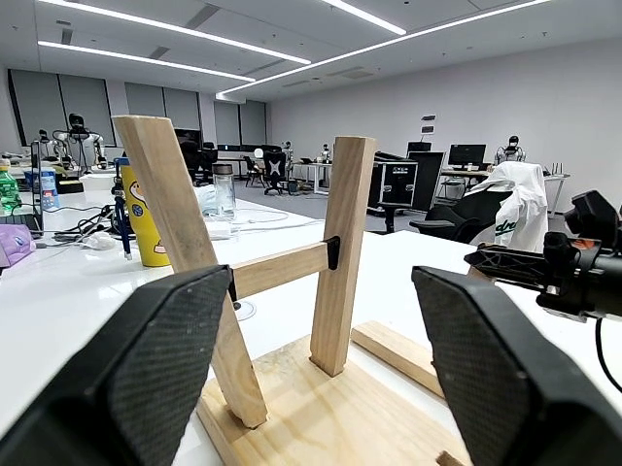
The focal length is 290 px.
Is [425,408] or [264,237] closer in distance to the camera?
[425,408]

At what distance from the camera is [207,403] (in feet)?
0.785

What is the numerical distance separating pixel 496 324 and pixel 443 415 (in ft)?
0.807

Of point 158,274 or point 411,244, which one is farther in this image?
point 411,244

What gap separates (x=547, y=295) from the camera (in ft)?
0.800

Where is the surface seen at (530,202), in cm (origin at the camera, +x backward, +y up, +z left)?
(-151.7, 26.8, -109.2)

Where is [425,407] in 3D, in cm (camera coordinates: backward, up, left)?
(-26.5, -13.7, -9.7)

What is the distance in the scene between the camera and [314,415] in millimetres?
231

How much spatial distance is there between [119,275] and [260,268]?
45.7 centimetres

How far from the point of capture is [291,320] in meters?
0.400

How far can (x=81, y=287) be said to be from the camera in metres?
0.487

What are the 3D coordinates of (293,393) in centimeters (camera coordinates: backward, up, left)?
(-25.1, -11.9, 2.1)

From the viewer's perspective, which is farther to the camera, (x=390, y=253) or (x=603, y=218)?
(x=390, y=253)

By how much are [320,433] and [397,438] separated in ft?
0.185

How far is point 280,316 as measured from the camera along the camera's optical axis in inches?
16.07

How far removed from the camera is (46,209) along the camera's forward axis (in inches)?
41.08

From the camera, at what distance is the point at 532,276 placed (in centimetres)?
25.9

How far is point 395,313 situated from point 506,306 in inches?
14.75

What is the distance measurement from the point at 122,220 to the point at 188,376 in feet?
2.076

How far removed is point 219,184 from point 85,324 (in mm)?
661

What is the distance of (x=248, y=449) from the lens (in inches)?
8.04

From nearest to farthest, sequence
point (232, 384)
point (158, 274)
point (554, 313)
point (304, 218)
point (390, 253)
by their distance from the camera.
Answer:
point (232, 384)
point (554, 313)
point (158, 274)
point (390, 253)
point (304, 218)

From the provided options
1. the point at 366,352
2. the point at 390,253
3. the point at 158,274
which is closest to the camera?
the point at 366,352
